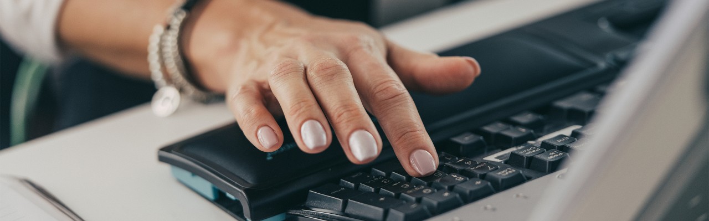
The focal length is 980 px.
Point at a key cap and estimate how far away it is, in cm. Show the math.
Position in the image: (329, 197)
Edges: (306, 200), (364, 193)
Apparent size = sqrt((364 - 306)**2 + (200 - 193)**2) = 58 px
Actual size ~ 2.9 cm
Depth = focal length * actual size / apparent size = 980 * 2.9 / 58 = 49.0 cm
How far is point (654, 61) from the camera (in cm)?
34.8
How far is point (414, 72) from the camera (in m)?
0.602
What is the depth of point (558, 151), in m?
0.499
